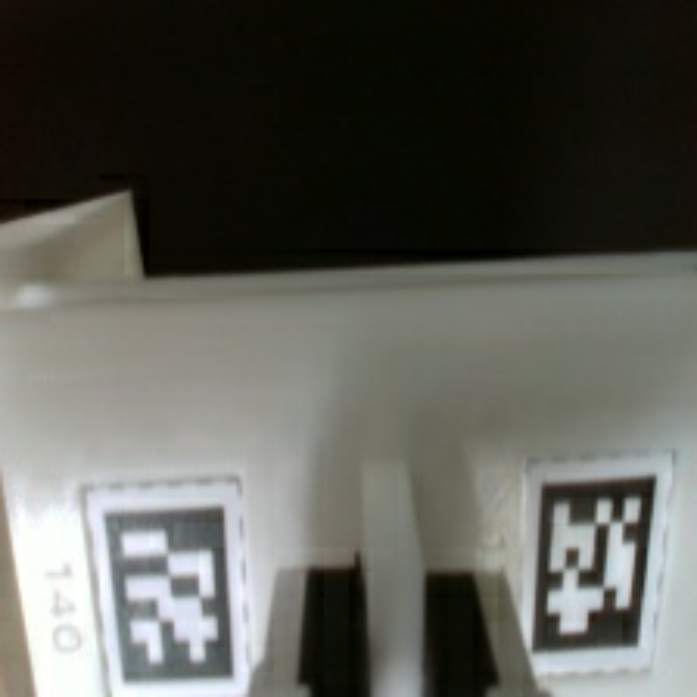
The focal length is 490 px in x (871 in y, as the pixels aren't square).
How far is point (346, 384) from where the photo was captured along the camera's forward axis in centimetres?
7.9

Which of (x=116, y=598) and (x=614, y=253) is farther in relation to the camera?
(x=614, y=253)

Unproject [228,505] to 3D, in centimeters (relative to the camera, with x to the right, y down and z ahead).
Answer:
(-2.1, 1.5, 8.2)

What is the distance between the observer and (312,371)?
0.258 ft

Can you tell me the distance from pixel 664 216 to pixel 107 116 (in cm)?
15.7

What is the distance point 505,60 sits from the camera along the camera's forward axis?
0.440 ft

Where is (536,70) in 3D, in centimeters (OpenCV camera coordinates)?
(5.0, -4.2, 13.5)

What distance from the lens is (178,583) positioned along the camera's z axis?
0.08m

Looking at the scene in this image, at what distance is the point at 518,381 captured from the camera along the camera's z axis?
0.261ft

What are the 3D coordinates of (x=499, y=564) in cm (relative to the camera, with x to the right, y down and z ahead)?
(2.5, 2.2, 8.5)

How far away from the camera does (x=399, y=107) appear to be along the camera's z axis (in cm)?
13.5

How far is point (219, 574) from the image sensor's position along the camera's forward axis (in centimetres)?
8.4

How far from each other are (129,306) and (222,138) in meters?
0.07

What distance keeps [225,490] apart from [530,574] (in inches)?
2.08

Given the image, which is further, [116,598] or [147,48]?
[147,48]

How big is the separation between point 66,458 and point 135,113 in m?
0.07

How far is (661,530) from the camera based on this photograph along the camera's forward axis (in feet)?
0.28

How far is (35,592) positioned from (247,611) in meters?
0.04

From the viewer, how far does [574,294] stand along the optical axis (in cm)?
7.7

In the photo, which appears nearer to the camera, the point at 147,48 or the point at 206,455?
the point at 206,455

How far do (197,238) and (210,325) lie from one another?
68mm
